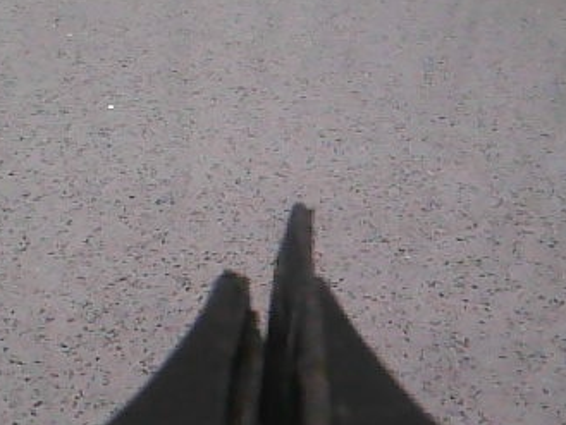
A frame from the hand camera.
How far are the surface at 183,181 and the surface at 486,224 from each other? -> 0.158 m
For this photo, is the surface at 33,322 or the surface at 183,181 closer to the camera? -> The surface at 33,322
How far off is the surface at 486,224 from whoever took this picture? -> 0.431 m
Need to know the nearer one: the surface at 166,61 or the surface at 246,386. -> The surface at 246,386
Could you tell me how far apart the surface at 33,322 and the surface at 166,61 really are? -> 0.250 m
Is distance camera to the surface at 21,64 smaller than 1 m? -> Yes
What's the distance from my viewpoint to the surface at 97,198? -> 0.429 m
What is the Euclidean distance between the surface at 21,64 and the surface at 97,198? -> 0.159 m
